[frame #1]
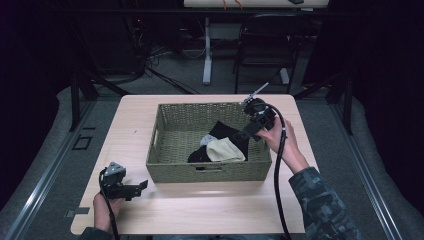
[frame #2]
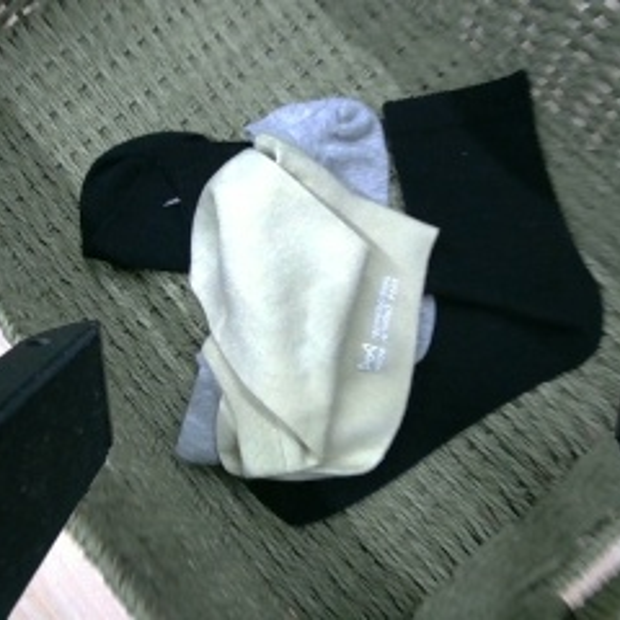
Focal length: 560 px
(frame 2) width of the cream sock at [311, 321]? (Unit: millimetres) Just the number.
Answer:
97
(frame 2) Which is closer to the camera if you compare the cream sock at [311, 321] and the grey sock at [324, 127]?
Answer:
cream sock
